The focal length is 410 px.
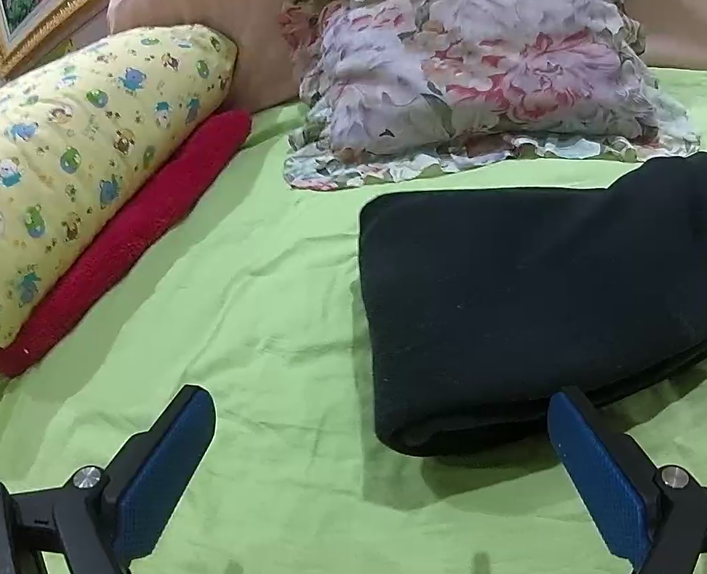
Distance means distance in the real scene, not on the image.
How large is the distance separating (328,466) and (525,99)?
364 millimetres

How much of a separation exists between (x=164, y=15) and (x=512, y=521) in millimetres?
714

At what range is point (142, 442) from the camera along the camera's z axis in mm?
86

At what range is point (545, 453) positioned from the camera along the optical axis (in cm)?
17.6

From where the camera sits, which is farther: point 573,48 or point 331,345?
point 573,48

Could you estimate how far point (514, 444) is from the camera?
0.606 feet

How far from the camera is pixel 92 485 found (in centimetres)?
6.7

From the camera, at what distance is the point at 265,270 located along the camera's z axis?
1.111ft

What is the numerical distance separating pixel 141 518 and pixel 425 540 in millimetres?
136

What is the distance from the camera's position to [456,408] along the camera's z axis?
15.2 centimetres

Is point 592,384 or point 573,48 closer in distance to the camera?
point 592,384

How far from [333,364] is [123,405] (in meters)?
0.16

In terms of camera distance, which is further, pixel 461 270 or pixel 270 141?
pixel 270 141

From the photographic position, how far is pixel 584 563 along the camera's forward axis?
129 millimetres

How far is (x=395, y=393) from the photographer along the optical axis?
0.16 meters

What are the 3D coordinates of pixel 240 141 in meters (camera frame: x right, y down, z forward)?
(-0.162, -0.203, 0.545)

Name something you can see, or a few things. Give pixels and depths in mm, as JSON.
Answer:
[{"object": "red roll", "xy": [141, 236], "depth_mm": 411}, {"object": "black pants", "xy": [551, 290], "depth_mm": 181}, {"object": "floral pillow", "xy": [484, 68], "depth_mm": 362}, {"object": "green sheet", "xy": [255, 304], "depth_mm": 311}, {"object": "yellow patterned bolster", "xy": [47, 183], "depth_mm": 304}]

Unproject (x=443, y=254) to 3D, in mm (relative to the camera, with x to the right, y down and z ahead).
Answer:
(46, -17, 211)
